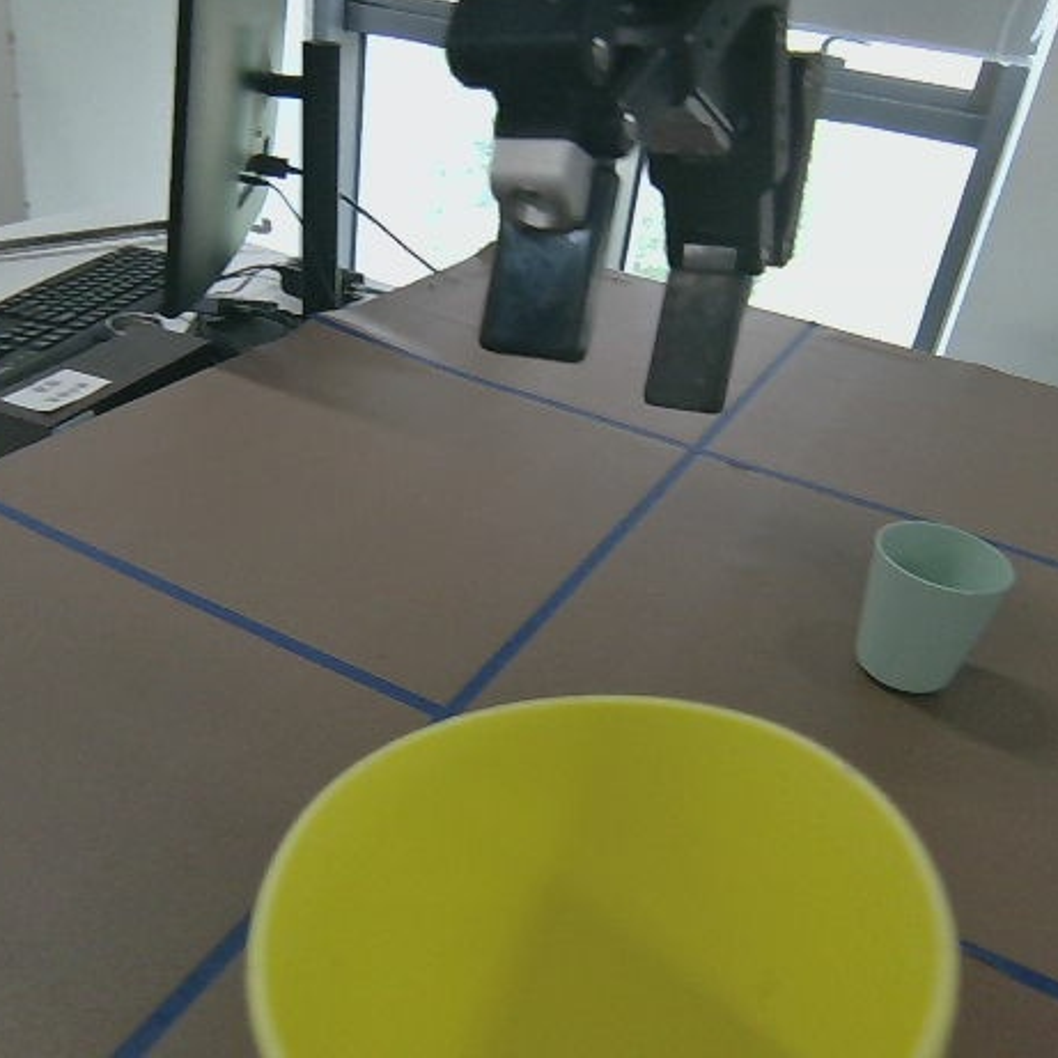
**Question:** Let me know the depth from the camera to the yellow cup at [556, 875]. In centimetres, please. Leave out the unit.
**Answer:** 17

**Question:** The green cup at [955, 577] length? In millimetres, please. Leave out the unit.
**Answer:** 102

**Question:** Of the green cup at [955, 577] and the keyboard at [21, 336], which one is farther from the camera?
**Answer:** keyboard

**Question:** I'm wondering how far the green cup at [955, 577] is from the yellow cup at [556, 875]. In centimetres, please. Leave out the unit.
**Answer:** 55

